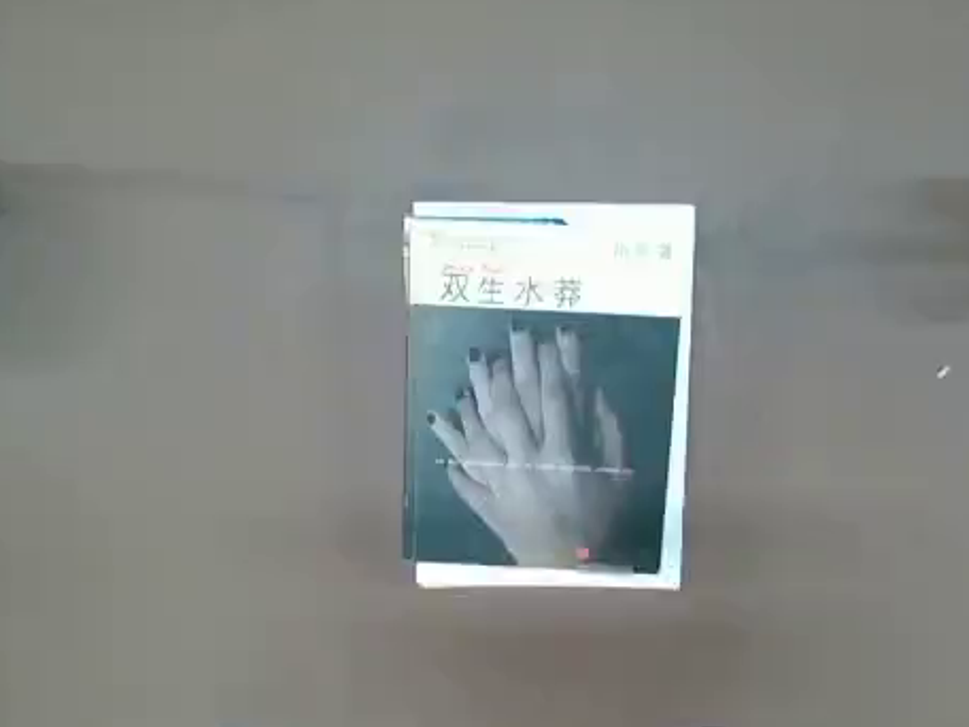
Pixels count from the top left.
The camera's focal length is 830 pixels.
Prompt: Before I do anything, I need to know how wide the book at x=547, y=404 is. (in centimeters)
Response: around 17.2 centimeters

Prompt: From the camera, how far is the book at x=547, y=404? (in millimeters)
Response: around 499 millimeters

